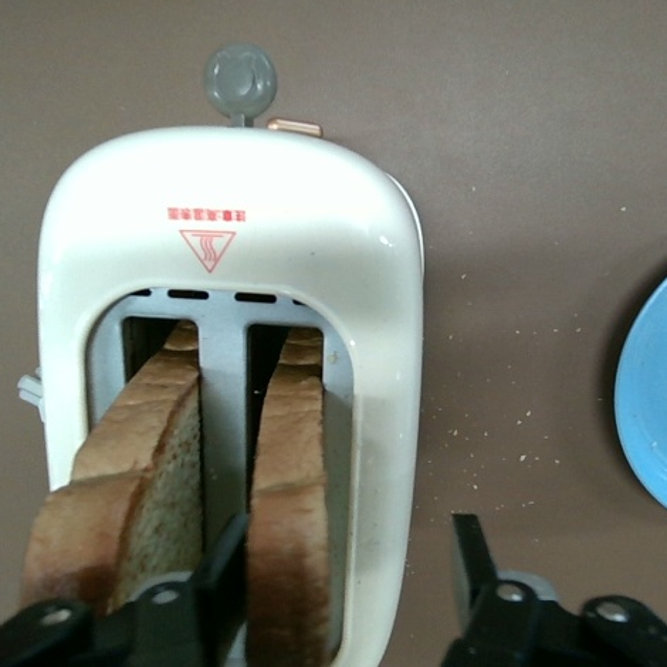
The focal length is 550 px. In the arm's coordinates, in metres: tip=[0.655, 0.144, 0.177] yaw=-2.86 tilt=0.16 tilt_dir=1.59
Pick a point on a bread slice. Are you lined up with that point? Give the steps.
Bread slice: at (291, 495)
Going straight down, the gripper lands at: (361, 501)
Gap right in the image ≈ -0.011 m
Gap up in the image ≈ 0.031 m
Image right, in the arm's axes = (cos(yaw), sin(yaw)) = (cos(-2.86), sin(-2.86)) = (-0.961, -0.278)
Image up, in the arm's axes = (-sin(yaw), cos(yaw)) = (0.278, -0.961)
Move = gap right · image right + gap up · image up = -0.011 · (-0.961, -0.278) + 0.031 · (0.278, -0.961) = (0.019, -0.027) m
Goal = tip + move = (0.655, 0.144) + (0.019, -0.027) = (0.674, 0.117) m
Distance to move = √(0.019² + (-0.027)²) = 0.033 m
Lined up (within 0.02 m)? 0.033 ≥ 0.02, so no
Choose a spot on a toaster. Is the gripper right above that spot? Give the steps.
Toaster: at (376, 268)
Going straight down, the gripper lands at: (361, 501)
Gap right in the image ≈ 0.008 m
Gap up in the image ≈ 0.078 m
Image right, in the arm's axes = (cos(yaw), sin(yaw)) = (cos(-2.86), sin(-2.86)) = (-0.961, -0.278)
Image up, in the arm's axes = (-sin(yaw), cos(yaw)) = (0.278, -0.961)
Move = gap right · image right + gap up · image up = 0.008 · (-0.961, -0.278) + 0.078 · (0.278, -0.961) = (0.014, -0.077) m
Goal = tip + move = (0.655, 0.144) + (0.014, -0.077) = (0.669, 0.067) m
Distance to move = √(0.014² + (-0.077)²) = 0.078 m
Lined up (within 0.02 m)? 0.078 ≥ 0.02, so no
